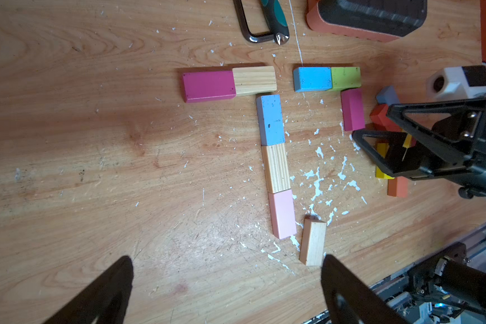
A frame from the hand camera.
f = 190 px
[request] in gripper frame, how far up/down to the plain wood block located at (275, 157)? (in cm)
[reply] Down: 2.3 cm
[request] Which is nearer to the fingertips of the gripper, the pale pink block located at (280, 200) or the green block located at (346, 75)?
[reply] The pale pink block
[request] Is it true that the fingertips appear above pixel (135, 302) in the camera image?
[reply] Yes
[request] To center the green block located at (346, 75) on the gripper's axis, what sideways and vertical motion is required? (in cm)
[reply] Right: 18.2 cm and up: 6.4 cm
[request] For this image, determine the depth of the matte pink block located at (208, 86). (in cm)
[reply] 21.6 cm
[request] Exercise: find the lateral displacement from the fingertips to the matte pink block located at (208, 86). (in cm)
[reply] Left: 2.1 cm
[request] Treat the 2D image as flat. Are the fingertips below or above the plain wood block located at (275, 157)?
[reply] Below
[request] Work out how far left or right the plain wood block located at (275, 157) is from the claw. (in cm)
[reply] Right: 6.4 cm
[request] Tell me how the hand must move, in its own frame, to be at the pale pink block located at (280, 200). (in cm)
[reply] Right: 7.2 cm, down: 7.3 cm and forward: 13.8 cm
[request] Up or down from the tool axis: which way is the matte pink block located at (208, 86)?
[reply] Up
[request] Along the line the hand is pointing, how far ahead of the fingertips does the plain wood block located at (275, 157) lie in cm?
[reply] 15.9 cm
